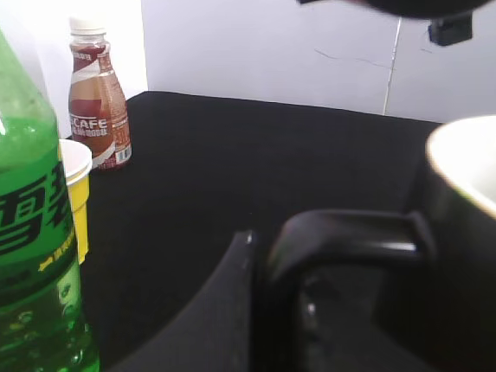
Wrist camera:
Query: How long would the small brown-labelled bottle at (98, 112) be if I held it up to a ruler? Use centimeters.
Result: Estimated 15.3 centimeters.
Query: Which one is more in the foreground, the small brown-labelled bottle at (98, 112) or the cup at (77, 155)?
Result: That would be the cup.
